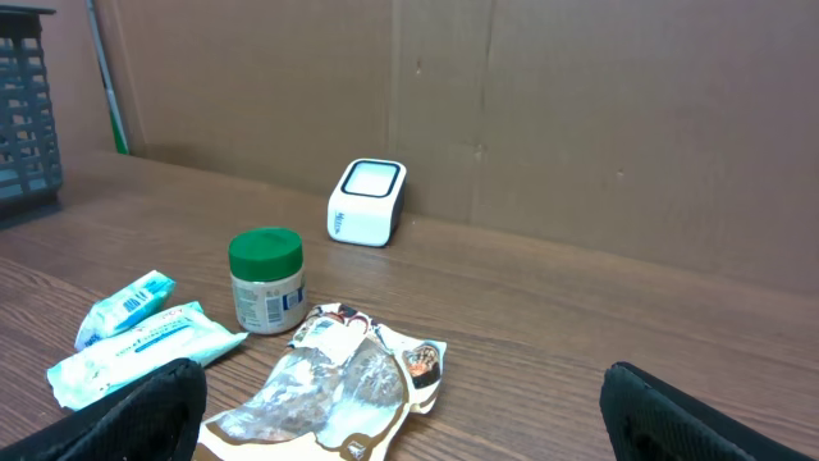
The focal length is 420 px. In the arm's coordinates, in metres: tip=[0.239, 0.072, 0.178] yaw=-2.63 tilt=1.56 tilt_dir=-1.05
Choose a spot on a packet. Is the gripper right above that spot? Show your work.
Packet: at (174, 334)
Where the gripper would land: below the image
Offset right in the image ≈ -0.186 m
Offset up in the image ≈ 0.201 m
Image right, in the arm's axes = (cos(yaw), sin(yaw)) = (cos(-2.63), sin(-2.63)) = (-0.872, -0.490)
Image up, in the arm's axes = (-sin(yaw), cos(yaw)) = (0.490, -0.872)
Move = offset right × image right + offset up × image up = -0.186 × (-0.872, -0.490) + 0.201 × (0.490, -0.872) = (0.261, -0.084) m
Goal = tip + move = (0.239, 0.072) + (0.261, -0.084) = (0.500, -0.012) m
Length of the move = √(0.261² + (-0.084)²) = 0.274 m
Lined up (within 0.02 m)? 0.274 ≥ 0.02, so no
